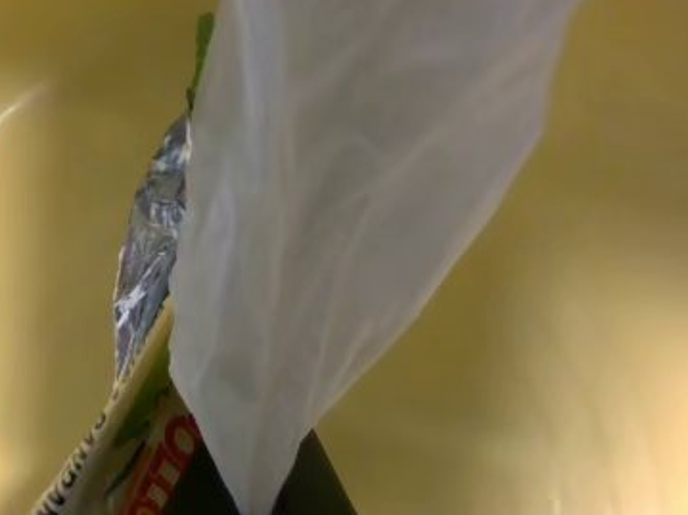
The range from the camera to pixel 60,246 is 0.11m.
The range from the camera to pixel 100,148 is 0.11m.
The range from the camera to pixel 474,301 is 0.11m.
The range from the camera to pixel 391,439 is 0.11m.
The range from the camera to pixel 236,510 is 0.06m.
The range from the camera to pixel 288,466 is 0.07m.
